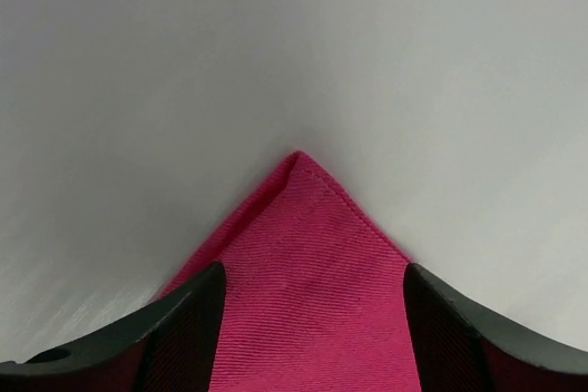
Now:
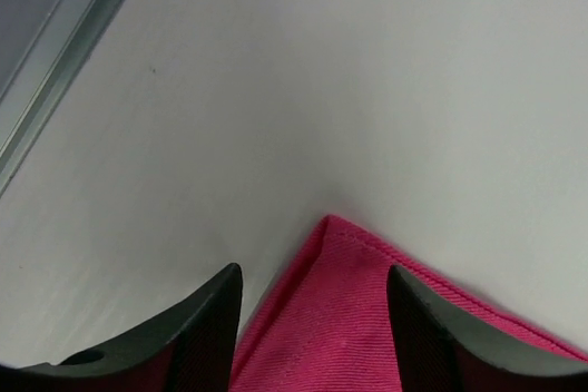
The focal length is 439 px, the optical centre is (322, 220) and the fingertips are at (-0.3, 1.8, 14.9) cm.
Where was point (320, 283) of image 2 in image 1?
[278, 217]
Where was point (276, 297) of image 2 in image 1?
[231, 224]
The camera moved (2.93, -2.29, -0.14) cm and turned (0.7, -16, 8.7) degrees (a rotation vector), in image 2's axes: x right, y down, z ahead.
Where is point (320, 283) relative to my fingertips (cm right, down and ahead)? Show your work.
Match in image 1: (278, 217)
Lens distortion: small
Corrected for the turn = (278, 217) rotated by (-0.7, 16, -8.7) degrees = (402, 220)
Disparity in x = 402 - 320 = 82 px
Pixels from centre = 402 - 322 = 80 px
Depth = (focal length · move right - pixels from centre · move ahead) / disparity = (439 · 2.93 - 80 · (-0.14)) / 82 = (1286.27 - (-11.2)) / 82 = 1297.47 / 82 = 15.8 cm
Right of the camera = (x - centre x) · depth / focal length = (320 - 322) · 15.8 / 439 = -0.1 cm
Down from the camera = (y - centre y) · depth / focal length = (283 - 220) · 15.8 / 439 = 2.3 cm
From the fingertips = (right, down, depth) - fingertips = (-0.1, 2.3, 15.8) - (-0.3, 1.8, 14.9) = (0.2, 0.5, 0.9) cm
If I closed now, would that point be between the fingertips? maybe
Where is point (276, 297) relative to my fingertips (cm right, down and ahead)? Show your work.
Match in image 1: (231, 224)
Lens distortion: small
Corrected for the turn = (231, 224) rotated by (-0.7, 16, -8.7) degrees = (356, 233)
Disparity in x = 356 - 276 = 80 px
Pixels from centre = 356 - 322 = 34 px
Depth = (focal length · move right - pixels from centre · move ahead) / disparity = (439 · 2.93 - 34 · (-0.14)) / 80 = (1286.27 - (-4.76)) / 80 = 1291.03 / 80 = 16.1 cm
Right of the camera = (x - centre x) · depth / focal length = (276 - 322) · 16.1 / 439 = -1.7 cm
Down from the camera = (y - centre y) · depth / focal length = (297 - 220) · 16.1 / 439 = 2.8 cm
From the fingertips = (right, down, depth) - fingertips = (-1.7, 2.8, 16.1) - (-0.3, 1.8, 14.9) = (-1.4, 1.0, 1.2) cm
If I closed now, would that point be between the fingertips? maybe
